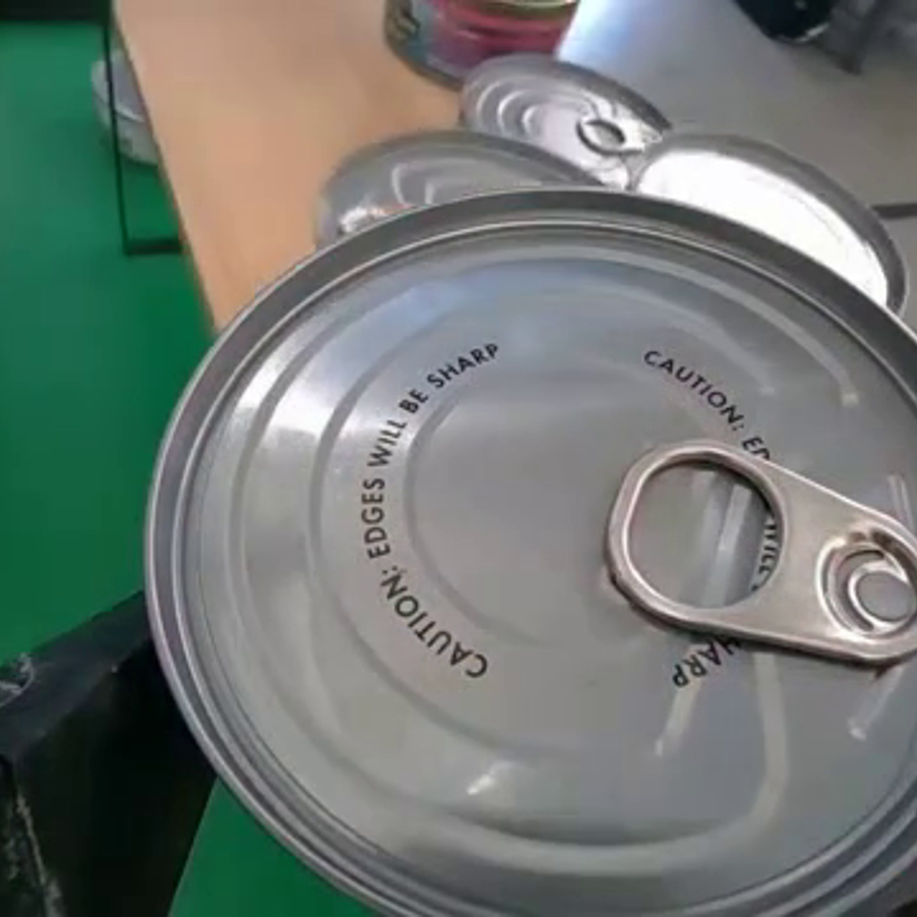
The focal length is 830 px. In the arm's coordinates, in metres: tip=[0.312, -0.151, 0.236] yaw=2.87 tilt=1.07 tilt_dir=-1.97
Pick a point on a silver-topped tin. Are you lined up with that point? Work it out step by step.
Silver-topped tin: at (551, 536)
Spot straight below the gripper: (578, 600)
Error right in the image ~ -0.011 m
Error up in the image ~ -0.007 m (measured parallel to the ground, though from here the point appears above the landing spot)
Image right, in the arm's axes = (cos(yaw), sin(yaw)) = (cos(2.87), sin(2.87)) = (-0.963, 0.268)
Image up, in the arm's axes = (-sin(yaw), cos(yaw)) = (-0.268, -0.963)
Move = error right * image right + error up * image up = -0.011 * (-0.963, 0.268) + (-0.007) * (-0.268, -0.963) = (0.012, 0.004) m
New position = tip + move = (0.312, -0.151) + (0.012, 0.004) = (0.324, -0.147) m
Distance to move = sqrt(0.012**2 + 0.004**2) = 0.013 m
Lined up (within 0.02 m)? 0.013 < 0.02, so yes
